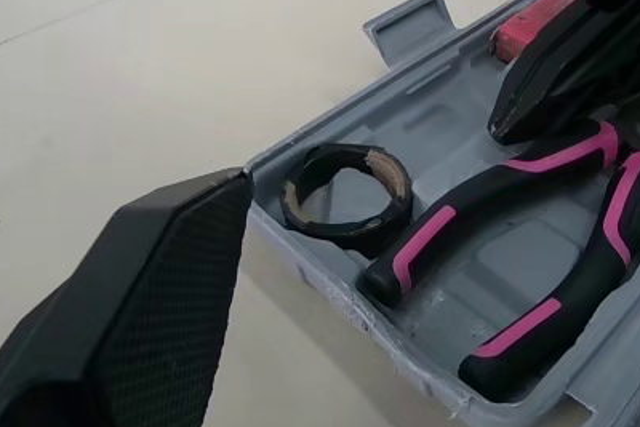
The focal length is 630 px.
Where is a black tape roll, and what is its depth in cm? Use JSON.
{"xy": [372, 234], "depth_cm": 19.3}
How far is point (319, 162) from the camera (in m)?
0.21
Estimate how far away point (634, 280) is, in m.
0.17
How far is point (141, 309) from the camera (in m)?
0.06
